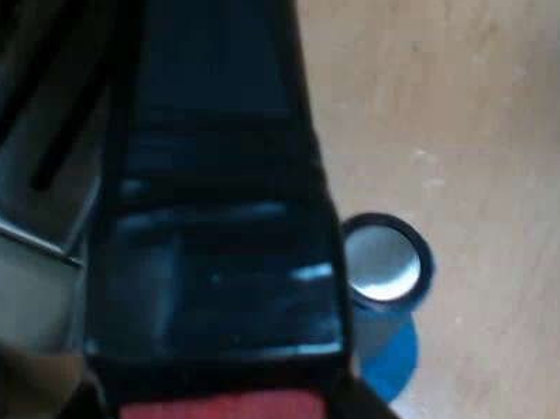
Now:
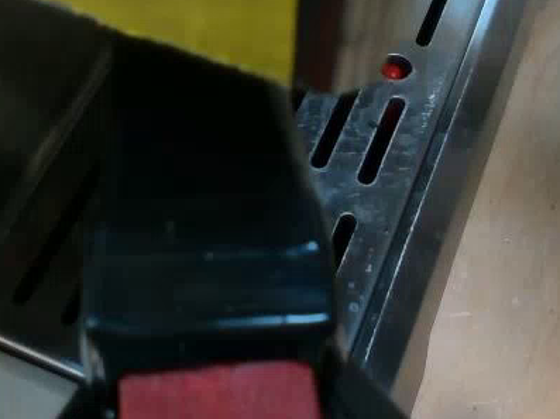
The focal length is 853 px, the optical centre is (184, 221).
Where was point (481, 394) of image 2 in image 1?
hidden
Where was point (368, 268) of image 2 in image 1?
hidden
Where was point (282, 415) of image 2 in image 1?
moved
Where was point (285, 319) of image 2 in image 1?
moved
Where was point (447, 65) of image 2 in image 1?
out of view
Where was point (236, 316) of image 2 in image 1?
moved
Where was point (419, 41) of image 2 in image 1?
out of view
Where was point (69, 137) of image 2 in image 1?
out of view
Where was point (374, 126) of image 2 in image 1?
out of view
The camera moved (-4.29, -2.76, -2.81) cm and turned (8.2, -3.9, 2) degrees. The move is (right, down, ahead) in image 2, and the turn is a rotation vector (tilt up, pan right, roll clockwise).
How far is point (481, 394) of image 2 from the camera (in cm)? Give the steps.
In image 1: hidden, so can't triangulate
Depth by eye: about 29.2 cm
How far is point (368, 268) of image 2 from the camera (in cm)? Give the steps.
In image 1: hidden, so can't triangulate
Depth by eye: about 25.3 cm
